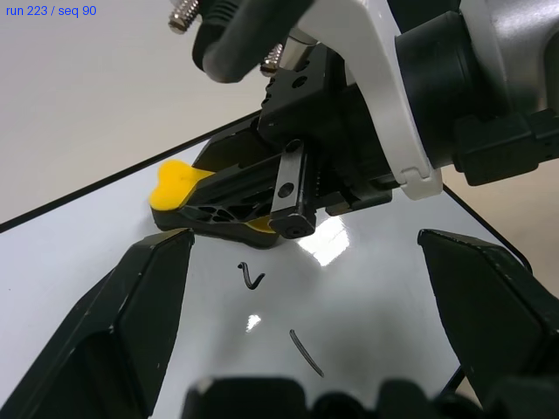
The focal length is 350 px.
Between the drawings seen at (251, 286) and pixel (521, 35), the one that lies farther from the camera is the drawings seen at (251, 286).
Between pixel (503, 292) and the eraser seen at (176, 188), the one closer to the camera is pixel (503, 292).
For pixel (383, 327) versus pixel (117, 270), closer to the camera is pixel (117, 270).
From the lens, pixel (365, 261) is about twenty centimetres away.
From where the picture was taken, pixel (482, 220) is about twenty-three centimetres away.
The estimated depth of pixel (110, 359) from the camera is six centimetres.
